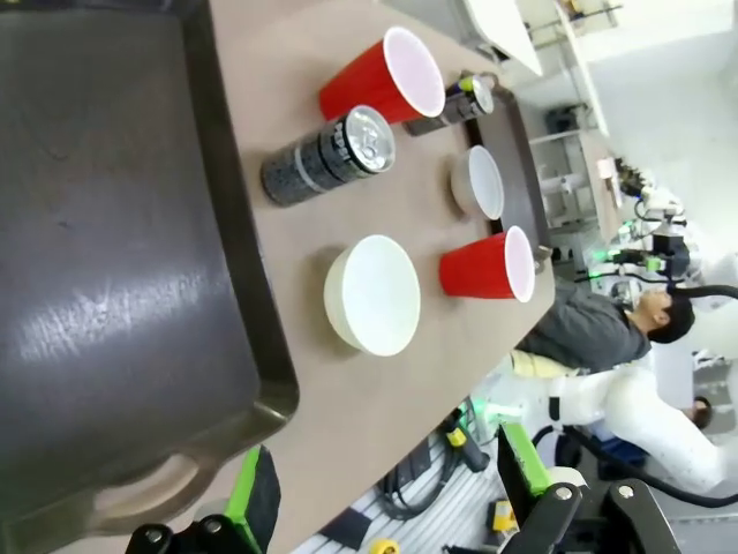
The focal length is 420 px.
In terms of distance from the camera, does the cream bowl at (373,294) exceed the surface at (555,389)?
no
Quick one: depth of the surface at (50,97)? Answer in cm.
about 20.7 centimetres
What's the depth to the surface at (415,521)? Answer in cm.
about 69.4 centimetres
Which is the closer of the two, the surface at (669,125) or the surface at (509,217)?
the surface at (509,217)
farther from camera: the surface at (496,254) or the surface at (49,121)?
the surface at (496,254)
